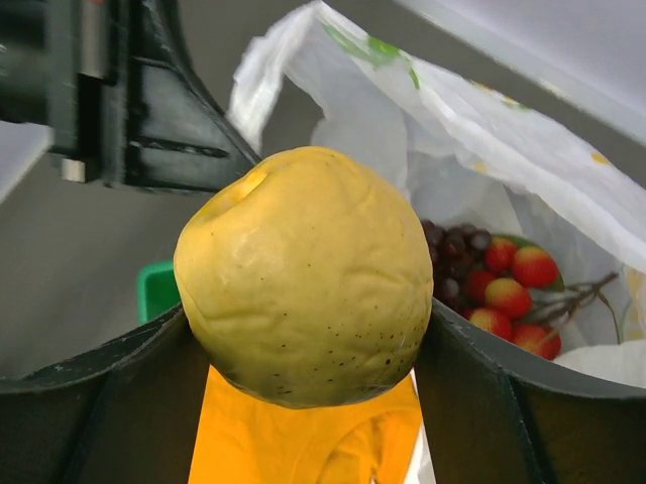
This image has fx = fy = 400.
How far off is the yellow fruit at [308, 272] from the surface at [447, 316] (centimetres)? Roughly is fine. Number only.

5

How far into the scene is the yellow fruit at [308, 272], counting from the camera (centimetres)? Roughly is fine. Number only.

9

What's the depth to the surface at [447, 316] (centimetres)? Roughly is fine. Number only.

11

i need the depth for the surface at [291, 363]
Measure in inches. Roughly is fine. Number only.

4

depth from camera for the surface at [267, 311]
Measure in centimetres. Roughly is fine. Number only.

9

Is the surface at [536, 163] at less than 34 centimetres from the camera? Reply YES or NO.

YES

